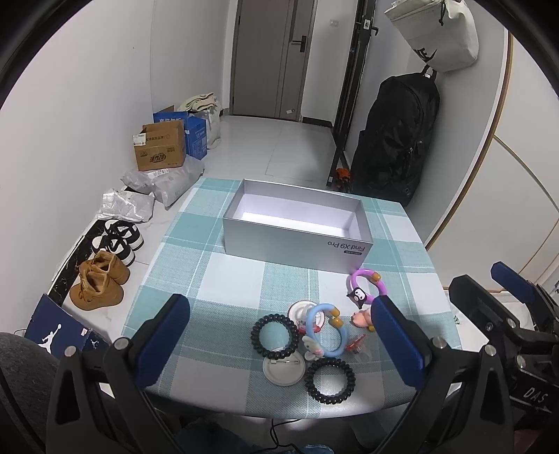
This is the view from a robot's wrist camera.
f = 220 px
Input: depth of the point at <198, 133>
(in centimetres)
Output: The camera is 118.6 centimetres from the point at <198, 133>.
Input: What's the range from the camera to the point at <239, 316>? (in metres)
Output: 0.223 metres.
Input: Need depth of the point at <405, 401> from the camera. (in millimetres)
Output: I'd estimate 152 millimetres.
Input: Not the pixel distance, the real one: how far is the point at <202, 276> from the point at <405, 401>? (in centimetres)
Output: roughly 28.7 centimetres
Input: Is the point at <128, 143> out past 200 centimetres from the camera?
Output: no
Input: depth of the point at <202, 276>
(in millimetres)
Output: It's 252 millimetres away.
